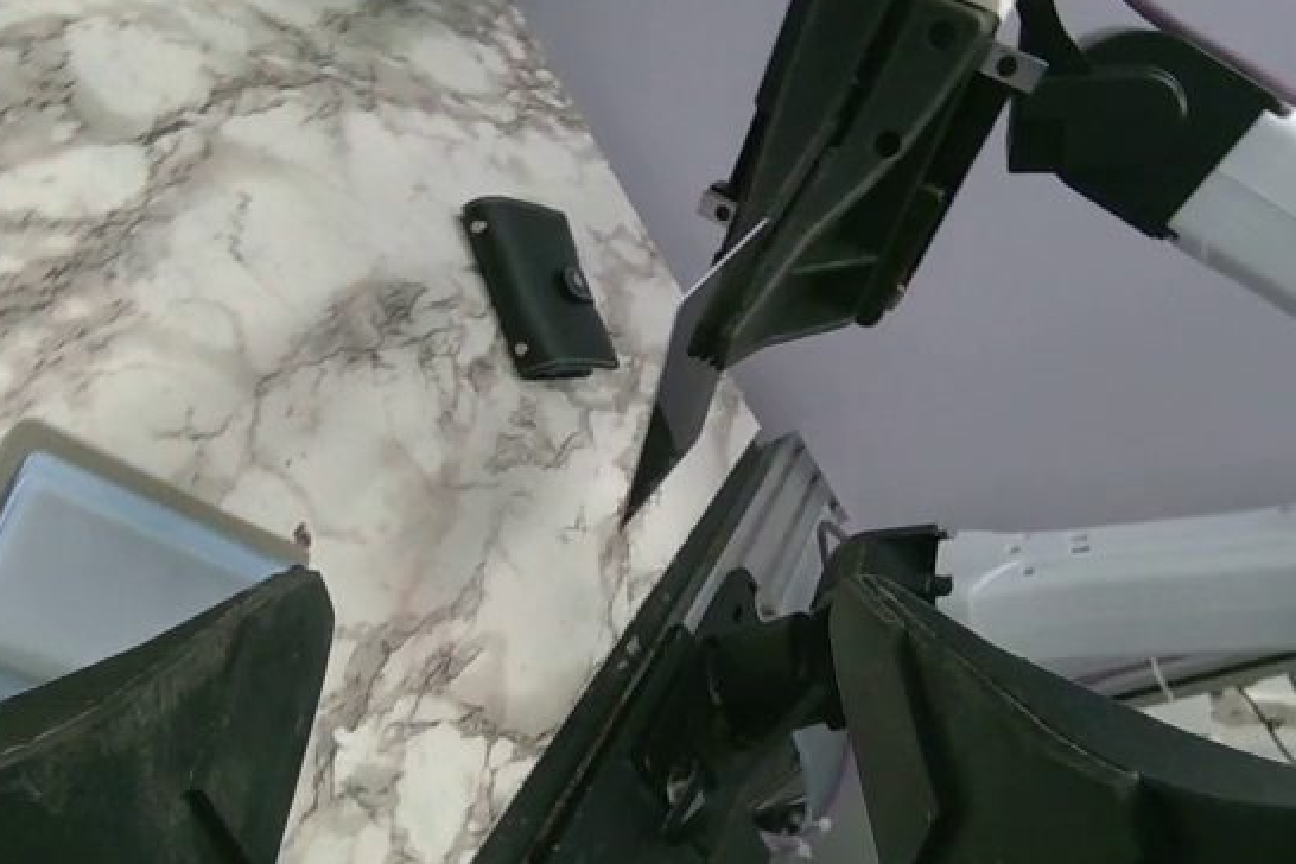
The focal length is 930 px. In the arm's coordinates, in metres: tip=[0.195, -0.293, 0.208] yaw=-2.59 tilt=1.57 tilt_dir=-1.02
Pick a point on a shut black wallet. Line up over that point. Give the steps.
Shut black wallet: pixel (535, 286)
Where the gripper would land: (43, 852)
Error right in the picture ~ 0.128 m
Error up in the picture ~ 0.334 m
Picture right, in the arm's axes = (cos(yaw), sin(yaw)) = (cos(-2.59), sin(-2.59)) = (-0.852, -0.524)
Picture up, in the arm's axes = (-sin(yaw), cos(yaw)) = (0.524, -0.852)
Move = error right * picture right + error up * picture up = 0.128 * (-0.852, -0.524) + 0.334 * (0.524, -0.852) = (0.066, -0.352) m
Goal = tip + move = (0.195, -0.293) + (0.066, -0.352) = (0.261, -0.645) m
Length of the move = sqrt(0.066**2 + (-0.352)**2) = 0.358 m
Lined up before the move (within 0.02 m)? 0.358 >= 0.02, so no
